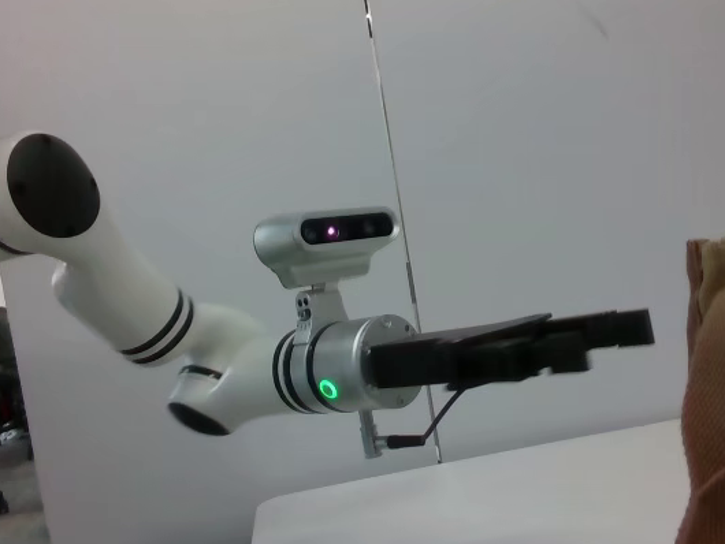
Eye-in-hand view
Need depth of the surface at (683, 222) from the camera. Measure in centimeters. 89.6 cm.
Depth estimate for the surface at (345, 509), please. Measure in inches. 30.0 in.
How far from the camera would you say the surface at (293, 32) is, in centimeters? 85.7 cm.
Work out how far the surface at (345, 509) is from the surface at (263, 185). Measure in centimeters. 33.5 cm.
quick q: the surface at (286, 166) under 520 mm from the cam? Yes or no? No.
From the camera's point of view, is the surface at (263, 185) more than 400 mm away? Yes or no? Yes.
